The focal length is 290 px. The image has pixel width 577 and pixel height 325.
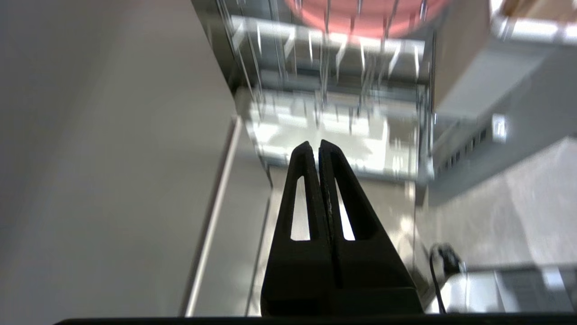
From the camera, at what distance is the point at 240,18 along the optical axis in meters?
0.383

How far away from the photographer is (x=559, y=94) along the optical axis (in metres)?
0.309

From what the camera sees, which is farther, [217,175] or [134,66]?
[217,175]

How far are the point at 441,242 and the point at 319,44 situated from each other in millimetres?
508

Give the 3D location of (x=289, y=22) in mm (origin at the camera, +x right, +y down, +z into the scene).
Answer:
(3, -186, 381)

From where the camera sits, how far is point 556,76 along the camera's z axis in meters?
0.289

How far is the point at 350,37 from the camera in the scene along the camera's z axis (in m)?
0.384

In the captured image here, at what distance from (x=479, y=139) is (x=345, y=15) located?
27.2 centimetres

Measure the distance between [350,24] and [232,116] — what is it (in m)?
0.195

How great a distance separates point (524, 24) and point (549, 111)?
147 millimetres

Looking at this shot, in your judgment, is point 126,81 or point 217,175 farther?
point 217,175

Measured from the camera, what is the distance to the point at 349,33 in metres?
0.380

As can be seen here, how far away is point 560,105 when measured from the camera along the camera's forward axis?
0.321m

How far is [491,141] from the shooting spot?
1.382 feet

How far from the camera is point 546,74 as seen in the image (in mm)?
289

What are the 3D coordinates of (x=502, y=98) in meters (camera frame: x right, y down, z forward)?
(0.250, -0.078, 0.338)

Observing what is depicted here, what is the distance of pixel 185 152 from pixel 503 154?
0.440m

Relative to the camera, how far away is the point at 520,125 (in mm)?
373

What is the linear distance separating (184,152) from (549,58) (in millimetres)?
352

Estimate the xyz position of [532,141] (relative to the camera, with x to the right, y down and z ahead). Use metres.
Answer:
(0.324, -0.032, 0.385)
